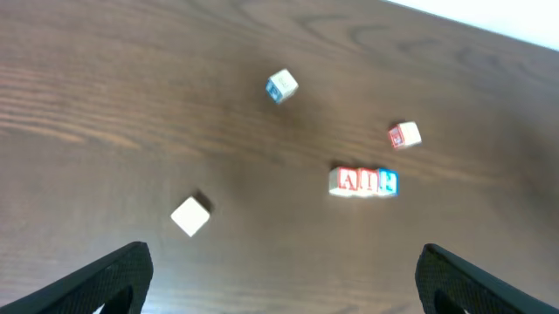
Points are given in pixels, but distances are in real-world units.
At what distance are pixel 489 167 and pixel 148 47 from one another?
58.6cm

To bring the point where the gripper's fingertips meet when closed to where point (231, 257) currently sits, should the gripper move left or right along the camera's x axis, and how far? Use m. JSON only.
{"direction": "left", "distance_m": 0.060}

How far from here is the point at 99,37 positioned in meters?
0.364

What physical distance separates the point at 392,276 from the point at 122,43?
1.579 feet

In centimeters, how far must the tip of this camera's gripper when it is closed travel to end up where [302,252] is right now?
28.3

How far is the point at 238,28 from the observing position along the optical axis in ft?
1.407

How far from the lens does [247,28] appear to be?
433mm

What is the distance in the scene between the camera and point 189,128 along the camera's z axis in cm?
36.6

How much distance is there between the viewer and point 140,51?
0.375 meters

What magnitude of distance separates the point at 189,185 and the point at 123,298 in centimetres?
27.2

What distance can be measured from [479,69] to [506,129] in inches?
5.15

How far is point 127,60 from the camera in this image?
0.367m

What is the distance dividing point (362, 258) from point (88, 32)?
1.535ft

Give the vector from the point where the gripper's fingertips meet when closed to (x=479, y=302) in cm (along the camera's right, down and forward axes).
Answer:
(4.8, 0.1, -2.9)

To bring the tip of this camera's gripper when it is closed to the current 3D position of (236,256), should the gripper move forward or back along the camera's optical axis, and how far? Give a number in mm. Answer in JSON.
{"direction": "forward", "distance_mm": 243}

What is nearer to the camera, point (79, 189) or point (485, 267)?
point (79, 189)

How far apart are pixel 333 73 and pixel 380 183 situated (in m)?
0.191

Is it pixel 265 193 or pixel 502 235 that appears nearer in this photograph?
pixel 265 193

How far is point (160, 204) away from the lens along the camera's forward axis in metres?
0.330

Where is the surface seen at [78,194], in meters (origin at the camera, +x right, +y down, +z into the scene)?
(-0.225, 0.040, 0.309)

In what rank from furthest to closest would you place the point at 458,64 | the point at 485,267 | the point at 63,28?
the point at 458,64, the point at 485,267, the point at 63,28

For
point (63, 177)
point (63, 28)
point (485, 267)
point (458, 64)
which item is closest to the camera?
point (63, 177)

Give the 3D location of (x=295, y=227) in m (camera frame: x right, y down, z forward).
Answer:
(0.018, 0.091, 0.370)

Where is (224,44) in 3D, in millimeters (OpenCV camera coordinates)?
(-85, -166, 414)

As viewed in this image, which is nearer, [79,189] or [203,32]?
[79,189]

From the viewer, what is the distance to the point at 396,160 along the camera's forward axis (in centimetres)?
44.4

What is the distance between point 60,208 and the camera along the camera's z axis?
0.987 ft
